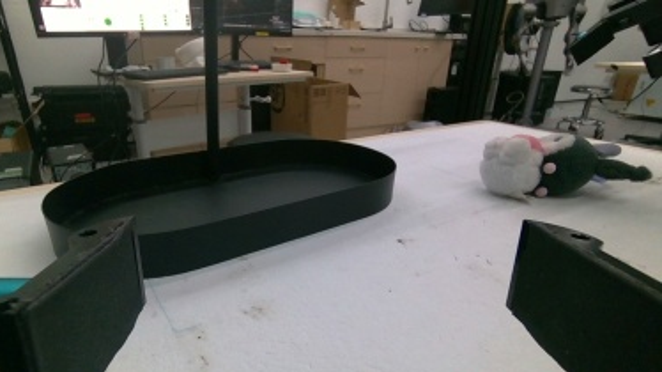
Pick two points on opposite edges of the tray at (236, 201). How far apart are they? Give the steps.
Actual span: about 25.6 cm
Edges: (50, 234), (394, 177)
Span in the image = sqrt((394 - 50)^2 + (234 - 177)^2) = 349 px
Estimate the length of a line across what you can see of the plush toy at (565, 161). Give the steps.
Actual span: about 5.4 cm
Edges: (565, 135), (565, 193)
Span in the image = 193 - 135 = 58 px
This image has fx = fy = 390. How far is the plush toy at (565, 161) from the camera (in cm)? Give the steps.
Depth = focal length * actual span / span in the image = 390 * 5.4 / 58 = 36.3 cm
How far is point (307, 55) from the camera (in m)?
2.75
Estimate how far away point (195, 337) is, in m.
0.19
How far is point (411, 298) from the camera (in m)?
0.22
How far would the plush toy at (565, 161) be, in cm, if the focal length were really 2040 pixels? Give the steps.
Depth = focal length * actual span / span in the image = 2040 * 5.4 / 58 = 189.9 cm
